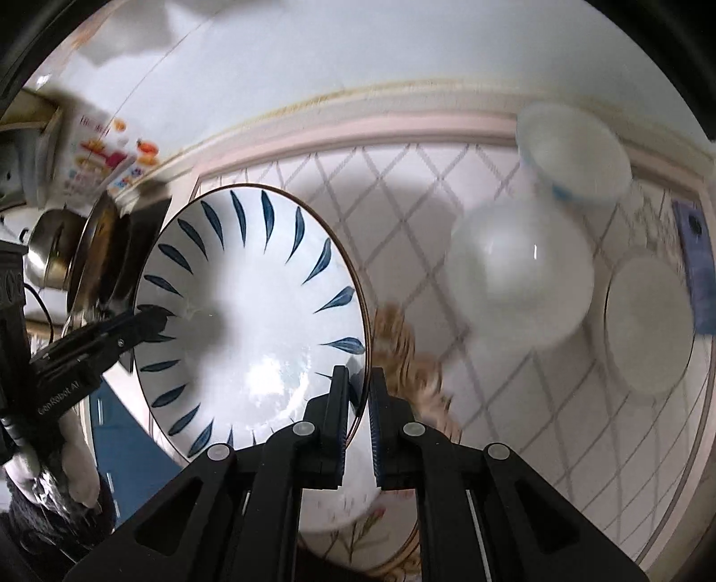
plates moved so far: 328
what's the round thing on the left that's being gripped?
a white plate with blue marks
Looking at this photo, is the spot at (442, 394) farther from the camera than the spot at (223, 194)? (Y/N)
Y.
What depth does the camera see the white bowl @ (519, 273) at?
9.0 inches.
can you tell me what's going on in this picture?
robot grippers are holding a white plate with blue leaf-like marks above a diamond-patterned table with some white bowls on it.
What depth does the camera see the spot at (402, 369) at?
10.1 inches.
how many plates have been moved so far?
328 plates
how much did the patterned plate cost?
i can't tell its price from the photo.
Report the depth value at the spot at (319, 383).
6.1 inches.
